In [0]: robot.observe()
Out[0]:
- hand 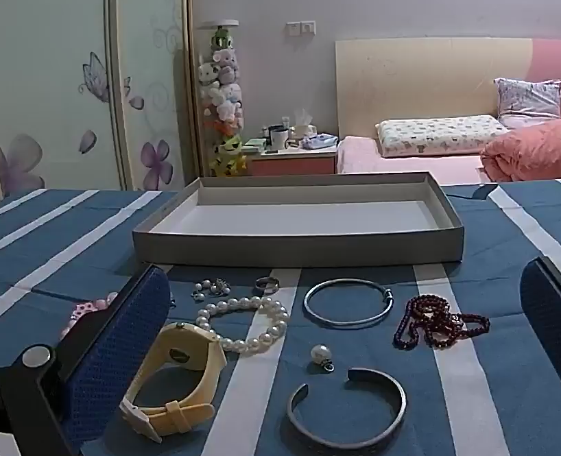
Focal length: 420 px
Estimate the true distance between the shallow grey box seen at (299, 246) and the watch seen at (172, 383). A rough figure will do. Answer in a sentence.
Measured in 3D, the distance from the shallow grey box seen at (299, 246) to the watch seen at (172, 383) is 0.18 m.
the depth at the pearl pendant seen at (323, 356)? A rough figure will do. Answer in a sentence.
The depth of the pearl pendant seen at (323, 356) is 0.27 m.
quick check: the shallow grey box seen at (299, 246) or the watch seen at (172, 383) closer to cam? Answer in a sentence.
The nearer to the camera, of the shallow grey box seen at (299, 246) and the watch seen at (172, 383), is the watch.
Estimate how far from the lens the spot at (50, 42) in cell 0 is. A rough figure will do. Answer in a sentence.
In camera coordinates, the spot at (50, 42) in cell 0 has a depth of 1.22 m.
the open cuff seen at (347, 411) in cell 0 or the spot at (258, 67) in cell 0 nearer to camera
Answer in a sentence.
Of the open cuff seen at (347, 411) in cell 0 and the spot at (258, 67) in cell 0, the camera is closer to the open cuff seen at (347, 411) in cell 0.
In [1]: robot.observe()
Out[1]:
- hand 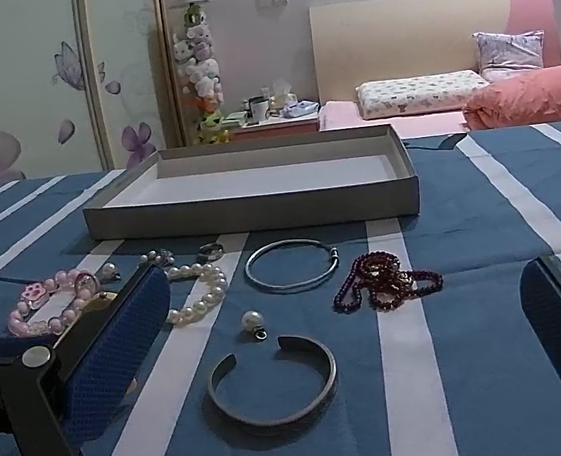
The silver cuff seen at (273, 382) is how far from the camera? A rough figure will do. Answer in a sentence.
In camera coordinates, the silver cuff seen at (273, 382) has a depth of 0.22 m.
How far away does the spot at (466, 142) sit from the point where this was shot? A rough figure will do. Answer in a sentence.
The spot at (466, 142) has a depth from the camera of 0.51 m.
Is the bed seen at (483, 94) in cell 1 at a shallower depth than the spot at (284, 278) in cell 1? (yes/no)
No.
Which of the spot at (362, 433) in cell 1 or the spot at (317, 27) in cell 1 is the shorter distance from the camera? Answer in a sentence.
Out of the spot at (362, 433) in cell 1 and the spot at (317, 27) in cell 1, closest to the camera is the spot at (362, 433) in cell 1.
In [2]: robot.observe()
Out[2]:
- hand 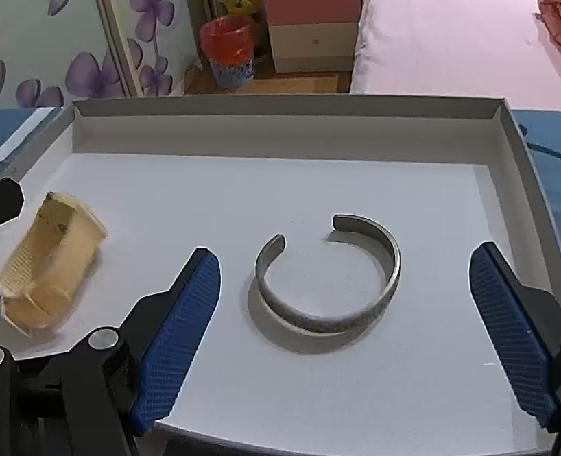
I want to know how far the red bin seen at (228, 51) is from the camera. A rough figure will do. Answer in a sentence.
Relative to the camera, the red bin seen at (228, 51) sits at a depth of 1.78 m.
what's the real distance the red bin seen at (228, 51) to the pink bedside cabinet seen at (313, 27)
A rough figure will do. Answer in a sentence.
Going straight from the red bin seen at (228, 51) to the pink bedside cabinet seen at (313, 27) covers 0.40 m.
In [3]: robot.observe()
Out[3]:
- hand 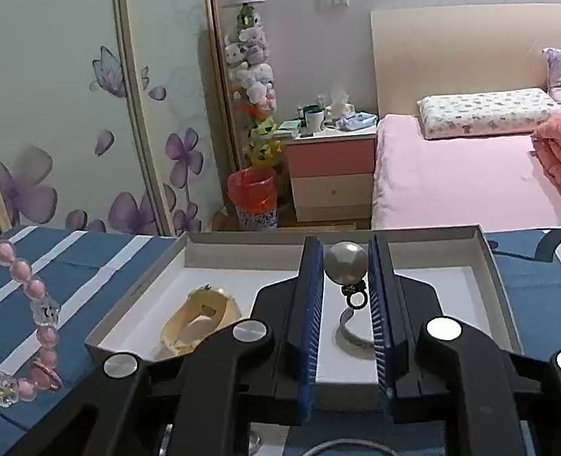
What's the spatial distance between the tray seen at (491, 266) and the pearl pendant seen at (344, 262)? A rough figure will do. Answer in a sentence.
A straight line from the tray seen at (491, 266) to the pearl pendant seen at (344, 262) would be 0.27 m long.
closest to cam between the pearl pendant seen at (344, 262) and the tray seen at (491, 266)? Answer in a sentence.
Comparing the pearl pendant seen at (344, 262) with the tray seen at (491, 266), the nearer to the camera is the pearl pendant.
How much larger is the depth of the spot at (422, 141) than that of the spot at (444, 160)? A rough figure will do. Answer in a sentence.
Along the optical axis, the spot at (422, 141) is offset behind the spot at (444, 160) by 0.23 m.
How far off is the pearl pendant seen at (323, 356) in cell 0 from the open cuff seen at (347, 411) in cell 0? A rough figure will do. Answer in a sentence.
From the open cuff seen at (347, 411) in cell 0 to the pearl pendant seen at (323, 356) in cell 0 it is 0.05 m.
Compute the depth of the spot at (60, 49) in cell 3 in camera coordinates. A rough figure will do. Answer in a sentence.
Along the camera's viewing axis, the spot at (60, 49) in cell 3 is 1.18 m out.
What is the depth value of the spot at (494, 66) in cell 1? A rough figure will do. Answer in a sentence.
The distance from the camera to the spot at (494, 66) in cell 1 comes out to 1.96 m.
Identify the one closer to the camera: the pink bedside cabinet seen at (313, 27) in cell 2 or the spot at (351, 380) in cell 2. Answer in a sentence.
Comparing the pink bedside cabinet seen at (313, 27) in cell 2 and the spot at (351, 380) in cell 2, the smaller distance from the camera belongs to the spot at (351, 380) in cell 2.
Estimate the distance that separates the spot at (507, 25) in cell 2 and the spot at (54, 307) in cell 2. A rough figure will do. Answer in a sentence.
The spot at (507, 25) in cell 2 and the spot at (54, 307) in cell 2 are 1.35 m apart.
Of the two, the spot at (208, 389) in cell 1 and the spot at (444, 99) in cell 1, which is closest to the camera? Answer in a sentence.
Looking at the spot at (208, 389) in cell 1 and the spot at (444, 99) in cell 1, the camera sits closer to the spot at (208, 389) in cell 1.
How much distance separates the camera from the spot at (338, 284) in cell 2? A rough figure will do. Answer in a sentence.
Judging by eye, the spot at (338, 284) in cell 2 is 0.20 m from the camera.
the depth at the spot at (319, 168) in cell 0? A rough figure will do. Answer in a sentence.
The image puts the spot at (319, 168) in cell 0 at a depth of 2.15 m.
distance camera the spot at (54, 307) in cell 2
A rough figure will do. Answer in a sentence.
The spot at (54, 307) in cell 2 sits 0.19 m from the camera.
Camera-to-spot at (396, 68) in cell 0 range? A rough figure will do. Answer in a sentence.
The camera is separated from the spot at (396, 68) in cell 0 by 2.17 m.
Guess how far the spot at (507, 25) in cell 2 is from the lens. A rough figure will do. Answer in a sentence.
The depth of the spot at (507, 25) in cell 2 is 1.05 m.
